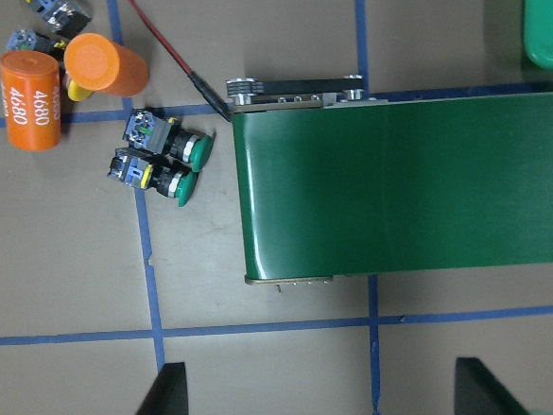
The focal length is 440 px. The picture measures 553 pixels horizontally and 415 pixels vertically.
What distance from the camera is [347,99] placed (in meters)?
0.403

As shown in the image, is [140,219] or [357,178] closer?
[357,178]

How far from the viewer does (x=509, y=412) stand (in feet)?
0.359

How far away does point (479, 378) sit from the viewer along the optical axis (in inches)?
5.01

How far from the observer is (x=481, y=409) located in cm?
12.3

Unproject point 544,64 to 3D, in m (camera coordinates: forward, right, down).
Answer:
(0.411, 0.255, -0.136)

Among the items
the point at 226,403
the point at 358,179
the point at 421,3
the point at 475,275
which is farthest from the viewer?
the point at 226,403

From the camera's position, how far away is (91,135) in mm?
452

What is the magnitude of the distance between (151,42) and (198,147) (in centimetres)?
11.5

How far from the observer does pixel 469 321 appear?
0.484m

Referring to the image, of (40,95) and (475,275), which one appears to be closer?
(40,95)

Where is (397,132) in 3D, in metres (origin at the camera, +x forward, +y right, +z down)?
(0.378, 0.105, -0.065)

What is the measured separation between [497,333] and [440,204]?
0.202 m

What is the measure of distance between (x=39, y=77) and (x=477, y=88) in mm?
412

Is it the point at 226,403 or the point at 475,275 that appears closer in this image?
the point at 475,275

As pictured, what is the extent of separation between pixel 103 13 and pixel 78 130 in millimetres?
117

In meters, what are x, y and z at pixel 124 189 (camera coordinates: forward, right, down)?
(0.462, -0.160, -0.019)

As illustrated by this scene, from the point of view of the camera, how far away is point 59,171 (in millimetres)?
459

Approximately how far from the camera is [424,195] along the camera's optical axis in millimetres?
387

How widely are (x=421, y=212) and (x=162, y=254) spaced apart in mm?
271

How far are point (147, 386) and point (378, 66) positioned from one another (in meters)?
0.432

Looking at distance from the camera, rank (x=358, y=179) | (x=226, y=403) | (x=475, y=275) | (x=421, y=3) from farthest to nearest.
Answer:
(x=226, y=403), (x=475, y=275), (x=421, y=3), (x=358, y=179)

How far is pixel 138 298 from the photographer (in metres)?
0.484
